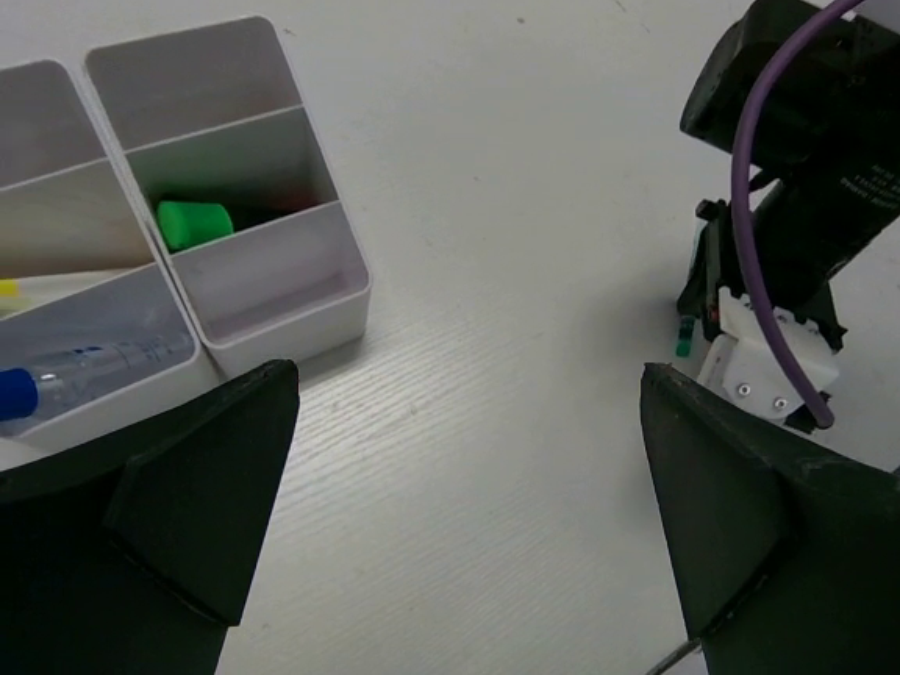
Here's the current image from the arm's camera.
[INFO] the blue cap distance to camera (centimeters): 27
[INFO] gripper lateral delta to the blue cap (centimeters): left: 20
